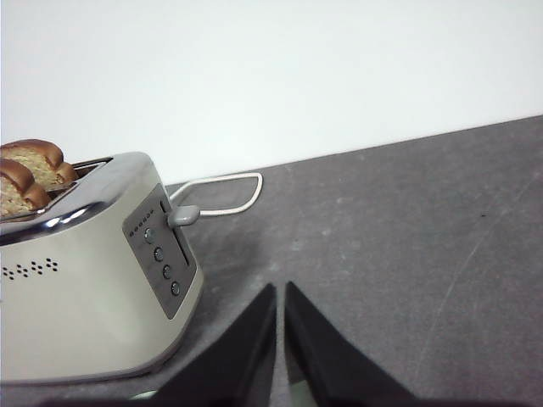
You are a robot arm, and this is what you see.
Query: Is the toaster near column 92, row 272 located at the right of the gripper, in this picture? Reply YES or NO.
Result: NO
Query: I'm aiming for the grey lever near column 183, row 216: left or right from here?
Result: left
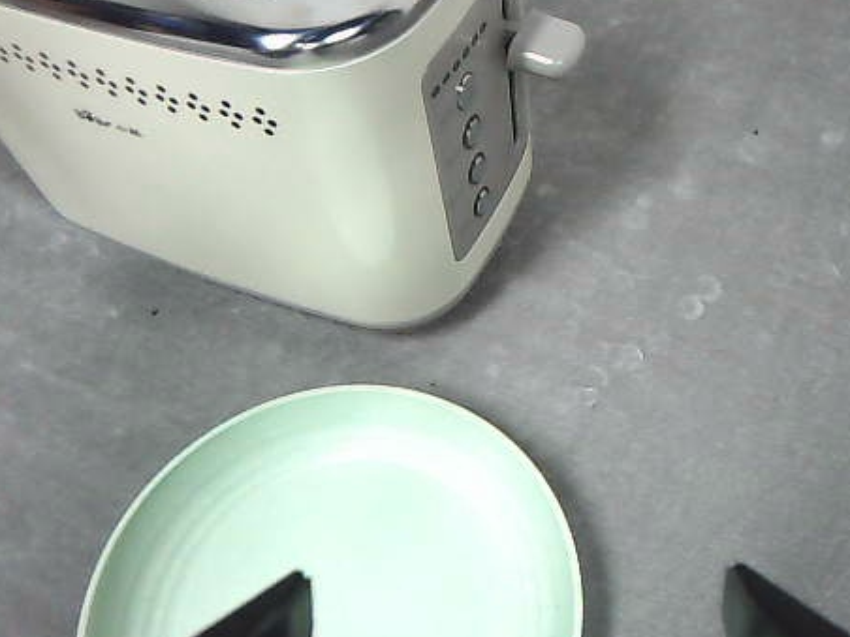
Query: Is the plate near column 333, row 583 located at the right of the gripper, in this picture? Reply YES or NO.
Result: NO
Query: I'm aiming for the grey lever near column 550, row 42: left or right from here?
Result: right
